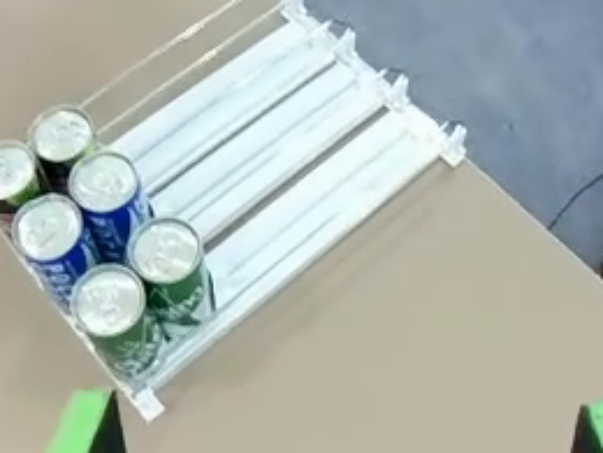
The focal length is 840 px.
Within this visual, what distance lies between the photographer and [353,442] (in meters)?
0.668

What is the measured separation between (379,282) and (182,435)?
0.704 feet

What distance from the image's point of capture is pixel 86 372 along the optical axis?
2.261 ft

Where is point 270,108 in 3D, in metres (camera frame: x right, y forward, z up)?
(-0.030, 0.795, 0.113)

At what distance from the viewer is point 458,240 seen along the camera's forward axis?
746 mm

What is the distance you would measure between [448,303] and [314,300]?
117 mm

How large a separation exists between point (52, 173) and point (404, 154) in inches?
12.69

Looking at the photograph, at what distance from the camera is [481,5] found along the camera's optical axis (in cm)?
198.1

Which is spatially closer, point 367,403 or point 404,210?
point 367,403

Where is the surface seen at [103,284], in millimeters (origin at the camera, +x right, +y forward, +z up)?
(-138, 570, -41)

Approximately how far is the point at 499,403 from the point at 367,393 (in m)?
0.112

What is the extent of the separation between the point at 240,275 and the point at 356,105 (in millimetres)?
205

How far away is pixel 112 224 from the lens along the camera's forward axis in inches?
24.06

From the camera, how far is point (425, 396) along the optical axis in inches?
26.91

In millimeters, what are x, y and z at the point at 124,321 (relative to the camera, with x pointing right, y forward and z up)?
(-122, 563, -66)

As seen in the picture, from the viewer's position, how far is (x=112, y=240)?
2.087ft

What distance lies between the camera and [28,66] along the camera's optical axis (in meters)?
0.821

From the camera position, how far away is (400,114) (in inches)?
31.21

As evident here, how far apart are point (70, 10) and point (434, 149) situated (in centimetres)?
41.4
